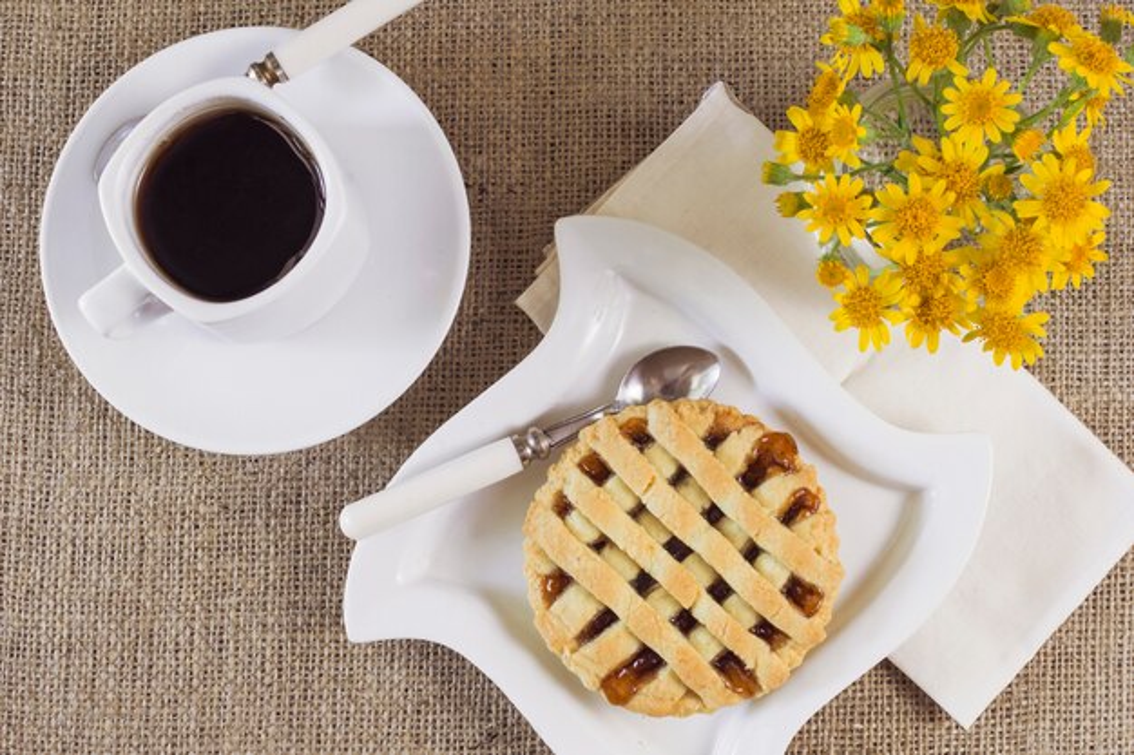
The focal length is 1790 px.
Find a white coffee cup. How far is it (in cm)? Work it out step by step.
Position in the image: (256, 308)
Edges: (111, 232), (365, 229)
Size in pixels = √((365 - 111)² + (232 - 229)²) = 254 px
Real size ≈ 8.2 cm
Depth = focal length × real size / size in pixels = 1790 × 8.2 / 254 = 57.8 cm
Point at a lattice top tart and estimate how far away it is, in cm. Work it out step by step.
Position in the image: (680, 556)
Edges: (528, 538), (839, 578)
Size in pixels = √((839 - 528)² + (578 - 538)²) = 314 px
Real size ≈ 11.1 cm
Depth = focal length × real size / size in pixels = 1790 × 11.1 / 314 = 63.3 cm
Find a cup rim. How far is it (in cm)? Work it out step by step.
Position in the image: (144, 151)
Edges: (115, 241), (321, 138)
Size in pixels = √((321 - 115)² + (241 - 138)²) = 230 px
Real size ≈ 7.4 cm
Depth = focal length × real size / size in pixels = 1790 × 7.4 / 230 = 57.6 cm
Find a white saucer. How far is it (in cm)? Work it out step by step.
Position in the image: (319, 355)
Edges: (91, 381), (450, 152)
Size in pixels = √((450 - 91)² + (381 - 152)²) = 426 px
Real size ≈ 14.9 cm
Depth = focal length × real size / size in pixels = 1790 × 14.9 / 426 = 62.6 cm
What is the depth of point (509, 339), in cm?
69.3
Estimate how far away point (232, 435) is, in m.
0.624
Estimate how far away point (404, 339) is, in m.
0.627
